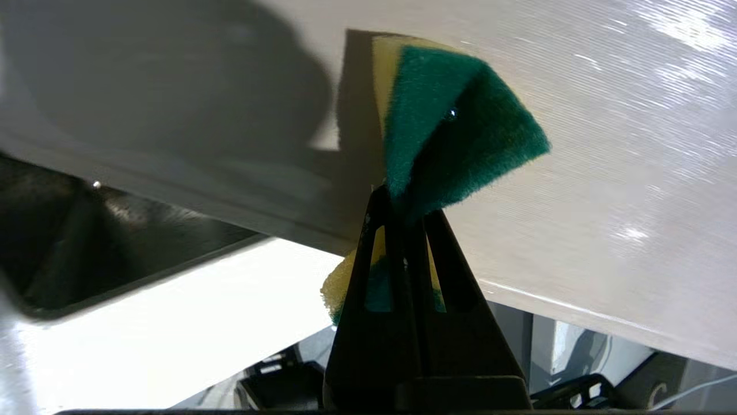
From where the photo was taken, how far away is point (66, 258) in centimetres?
27.7

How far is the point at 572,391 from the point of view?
57.8 centimetres

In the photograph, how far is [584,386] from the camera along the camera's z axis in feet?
1.944

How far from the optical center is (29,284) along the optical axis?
0.235 metres
